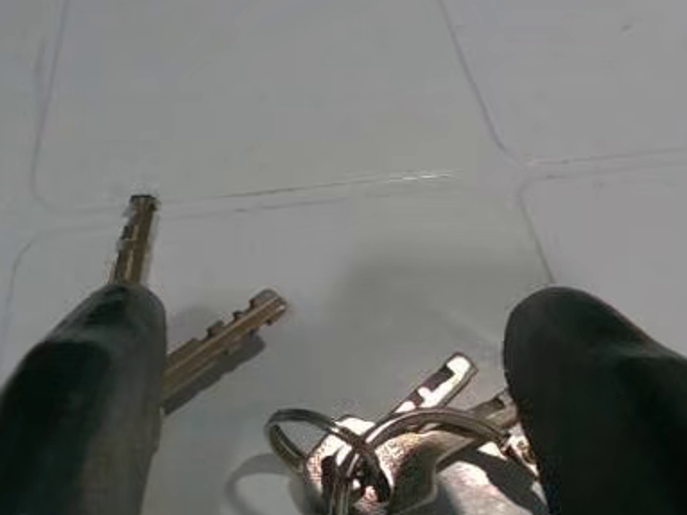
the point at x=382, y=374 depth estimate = 12.8 centimetres
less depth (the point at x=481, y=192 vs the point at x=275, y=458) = the point at x=275, y=458
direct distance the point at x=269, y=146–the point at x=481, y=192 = 4.9 centimetres
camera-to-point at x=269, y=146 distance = 16.6 centimetres
